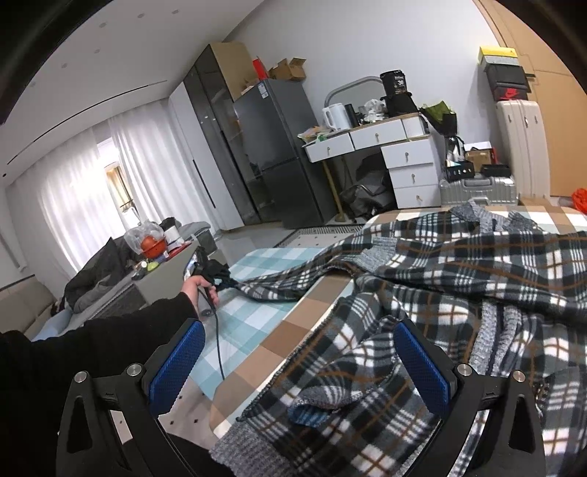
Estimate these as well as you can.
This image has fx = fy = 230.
1. Find the teal-and-white checked floor rug. Give the pixel, then the depth in cm.
(253, 264), 85.7 cm
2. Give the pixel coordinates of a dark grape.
not in view
